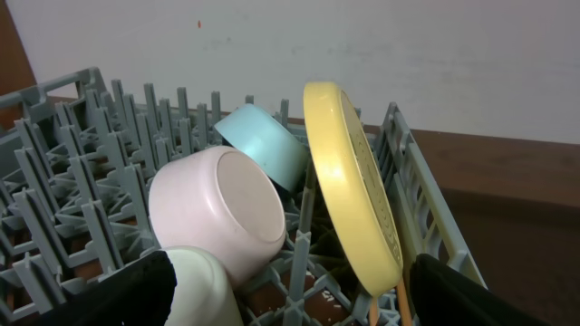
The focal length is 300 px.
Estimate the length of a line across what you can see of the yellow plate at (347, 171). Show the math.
True size ≈ 15.3 cm
Opposite edges: (319, 82), (384, 292)
Size in pixels = sqrt((384 - 319)^2 + (292 - 82)^2) = 220 px
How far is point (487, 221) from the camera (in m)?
0.376
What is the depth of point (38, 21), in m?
0.543
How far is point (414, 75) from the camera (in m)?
0.564
